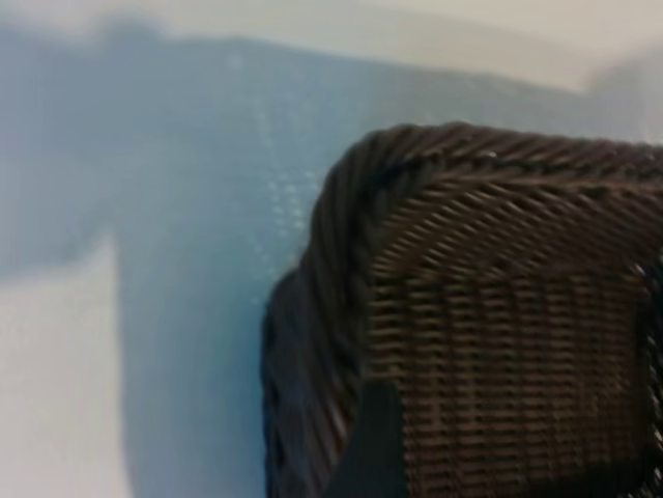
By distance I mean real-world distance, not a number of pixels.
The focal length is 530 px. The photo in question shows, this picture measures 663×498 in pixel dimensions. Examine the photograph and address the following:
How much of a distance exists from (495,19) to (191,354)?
0.210 m

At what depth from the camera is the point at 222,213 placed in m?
0.180

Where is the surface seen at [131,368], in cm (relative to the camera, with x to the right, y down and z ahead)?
(-6.2, 4.0, 16.1)

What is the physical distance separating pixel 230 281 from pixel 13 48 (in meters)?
0.091

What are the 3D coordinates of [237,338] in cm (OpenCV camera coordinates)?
(-3.4, 3.5, 17.9)

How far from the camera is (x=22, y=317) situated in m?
0.147

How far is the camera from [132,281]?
6.43 inches

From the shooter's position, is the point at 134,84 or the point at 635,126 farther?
the point at 635,126

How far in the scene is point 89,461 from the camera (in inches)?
6.03

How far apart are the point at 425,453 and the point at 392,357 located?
4.0 centimetres

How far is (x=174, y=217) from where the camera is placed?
0.172 m

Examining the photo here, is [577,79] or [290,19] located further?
[577,79]

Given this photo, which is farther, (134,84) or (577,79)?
(577,79)

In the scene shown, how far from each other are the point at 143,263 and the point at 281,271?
47 millimetres

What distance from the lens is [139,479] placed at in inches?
6.30

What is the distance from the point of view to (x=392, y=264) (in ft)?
0.671

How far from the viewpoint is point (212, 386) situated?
6.83 inches

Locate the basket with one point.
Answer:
(497, 312)
